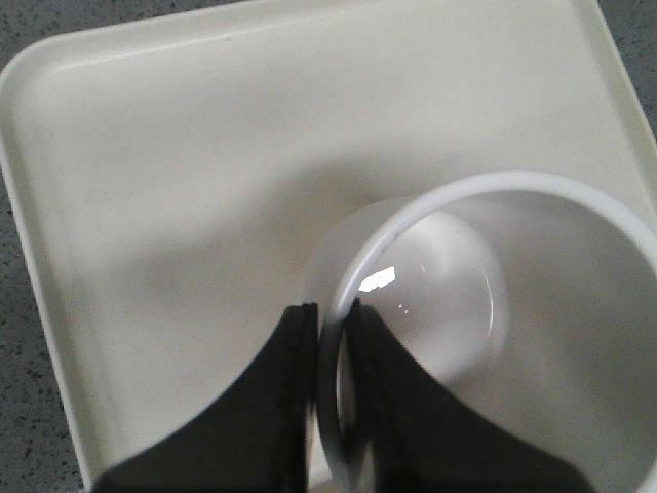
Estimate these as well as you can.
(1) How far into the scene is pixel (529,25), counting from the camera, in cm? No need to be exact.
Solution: 27 cm
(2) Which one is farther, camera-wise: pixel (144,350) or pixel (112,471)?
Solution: pixel (144,350)
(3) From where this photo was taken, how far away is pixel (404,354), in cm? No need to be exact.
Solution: 9 cm
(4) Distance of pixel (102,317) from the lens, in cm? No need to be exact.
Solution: 21 cm
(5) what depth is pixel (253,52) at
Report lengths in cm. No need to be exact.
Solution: 24 cm
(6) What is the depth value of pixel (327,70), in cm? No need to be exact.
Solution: 24 cm
